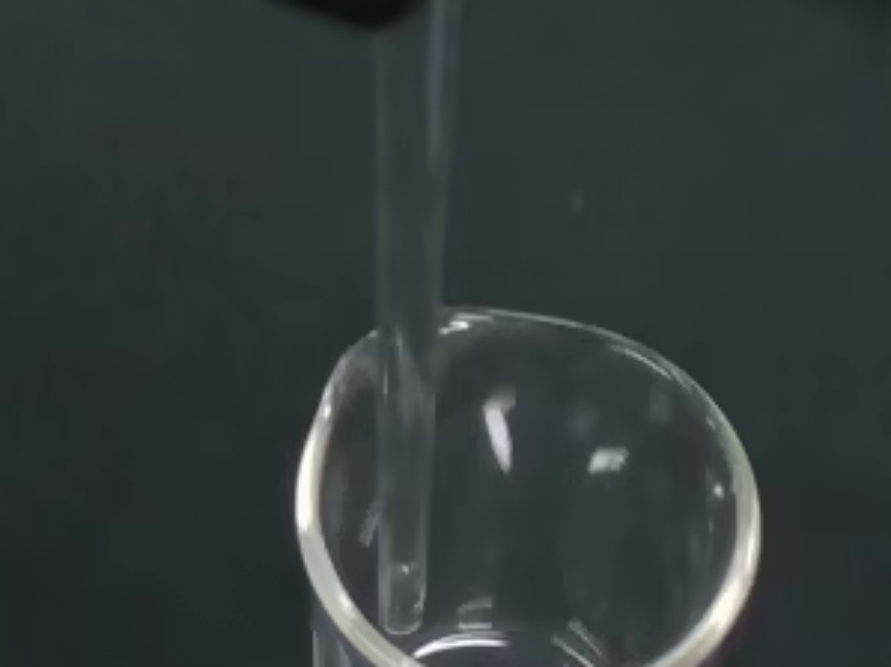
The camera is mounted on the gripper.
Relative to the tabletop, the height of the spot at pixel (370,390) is 3.5 inches.
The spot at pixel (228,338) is 0.0 inches above the tabletop.
